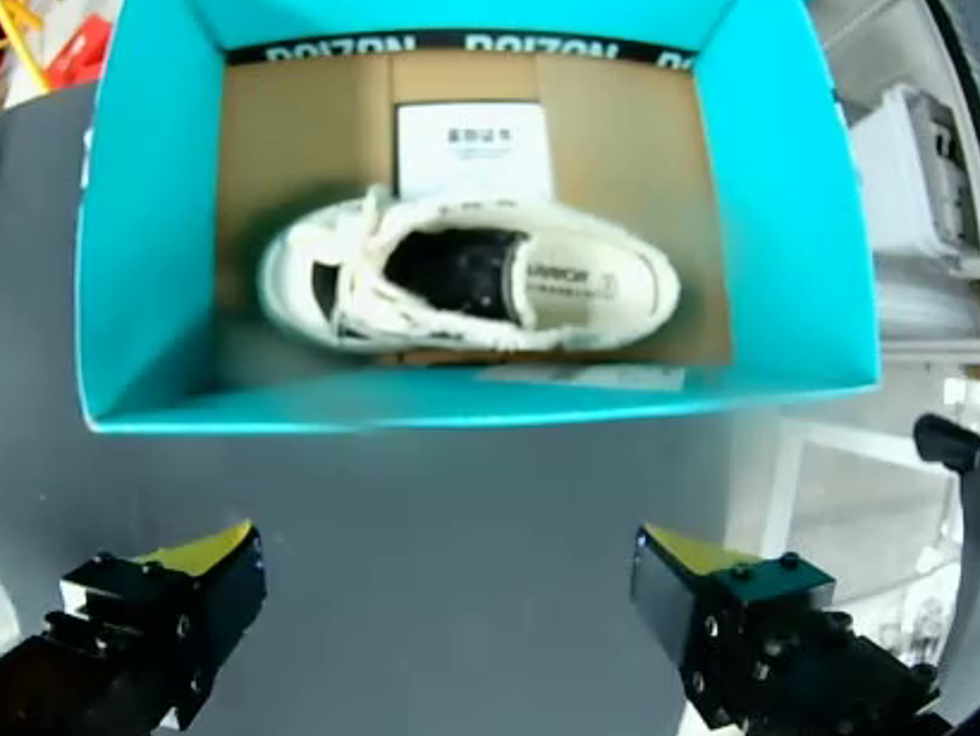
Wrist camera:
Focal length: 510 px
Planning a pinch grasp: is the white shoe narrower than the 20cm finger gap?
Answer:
yep
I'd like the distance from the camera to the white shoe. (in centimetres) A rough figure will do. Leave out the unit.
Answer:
26
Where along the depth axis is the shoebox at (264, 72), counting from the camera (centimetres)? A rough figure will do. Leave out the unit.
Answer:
34
